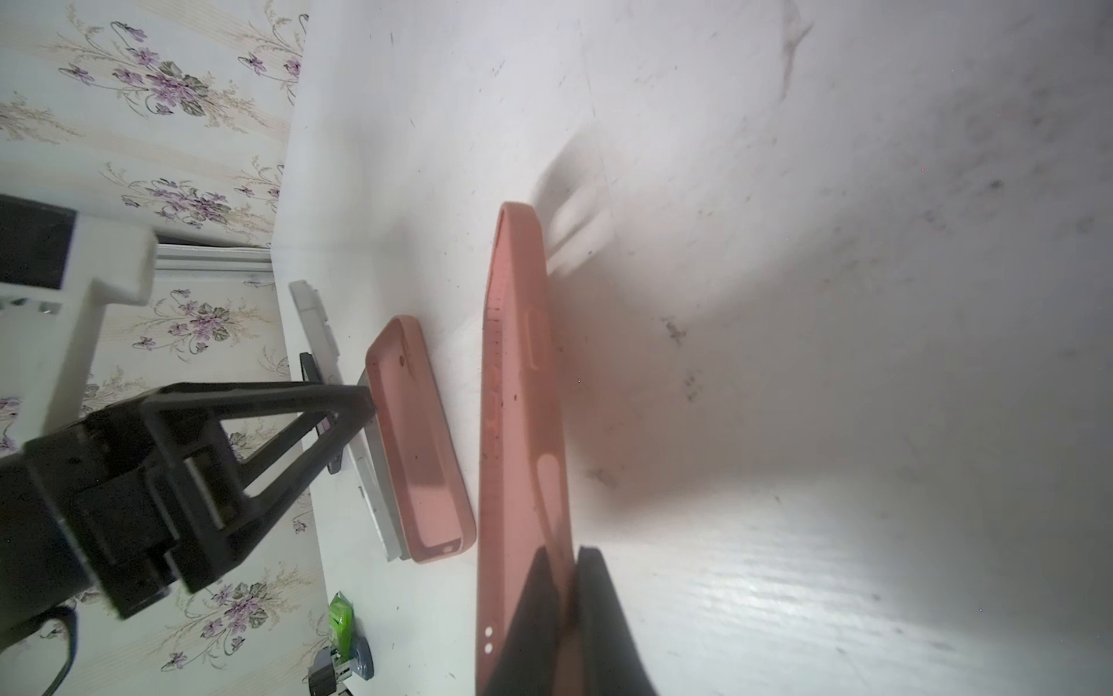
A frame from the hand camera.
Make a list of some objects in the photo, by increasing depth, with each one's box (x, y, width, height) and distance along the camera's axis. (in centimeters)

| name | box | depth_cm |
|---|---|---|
| black plastic object | [351, 635, 23, 45] | 45.6 |
| bright green object | [329, 593, 25, 69] | 49.3 |

